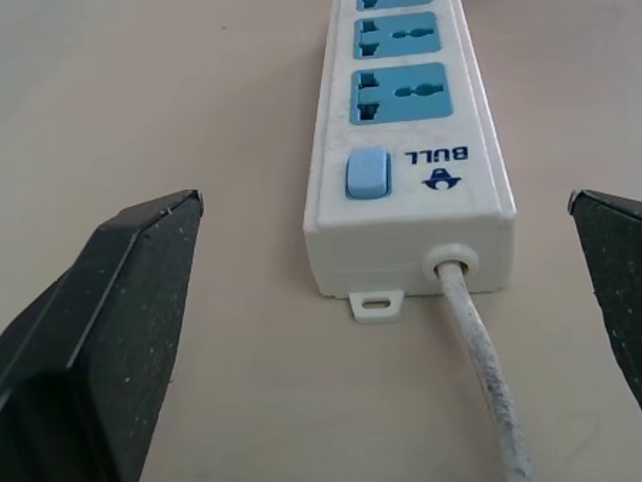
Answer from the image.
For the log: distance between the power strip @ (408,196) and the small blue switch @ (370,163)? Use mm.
It's about 14 mm.
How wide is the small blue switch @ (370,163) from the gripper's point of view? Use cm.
Approximately 1.1 cm.
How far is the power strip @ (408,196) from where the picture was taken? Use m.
Roughly 0.140 m from the viewpoint.
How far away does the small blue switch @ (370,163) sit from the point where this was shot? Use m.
I'd say 0.146 m.
